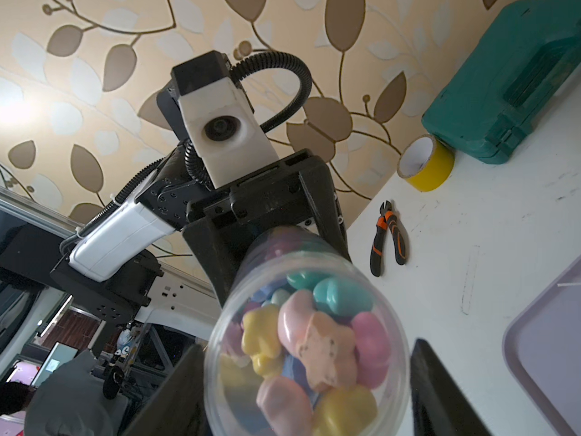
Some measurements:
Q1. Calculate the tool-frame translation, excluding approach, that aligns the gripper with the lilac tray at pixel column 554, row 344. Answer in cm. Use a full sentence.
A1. To center the lilac tray at pixel column 554, row 344 on the tool axis, the gripper moves 24.6 centimetres to the right and 16.8 centimetres down.

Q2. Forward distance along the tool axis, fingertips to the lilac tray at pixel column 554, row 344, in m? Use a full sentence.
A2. The approach depth from the fingertips to the lilac tray at pixel column 554, row 344 is about 0.141 metres.

